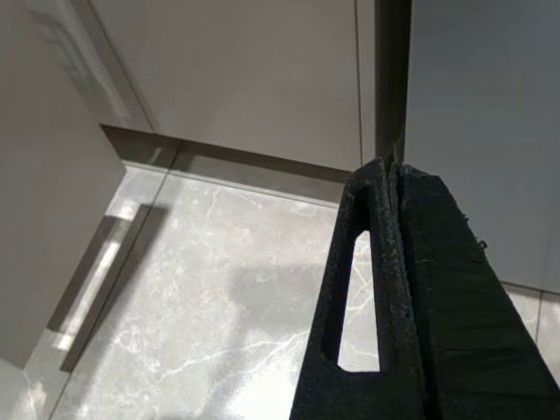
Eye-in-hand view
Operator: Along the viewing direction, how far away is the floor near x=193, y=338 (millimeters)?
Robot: Estimated at 875 millimeters.
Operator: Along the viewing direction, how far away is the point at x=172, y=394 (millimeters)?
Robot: Estimated at 839 millimeters.
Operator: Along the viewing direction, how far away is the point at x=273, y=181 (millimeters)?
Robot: Estimated at 989 millimeters.
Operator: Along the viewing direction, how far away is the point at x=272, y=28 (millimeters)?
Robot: Estimated at 653 millimeters.
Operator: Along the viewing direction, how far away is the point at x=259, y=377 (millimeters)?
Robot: Estimated at 832 millimeters.
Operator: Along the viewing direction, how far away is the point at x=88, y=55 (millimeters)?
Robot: Estimated at 795 millimeters.
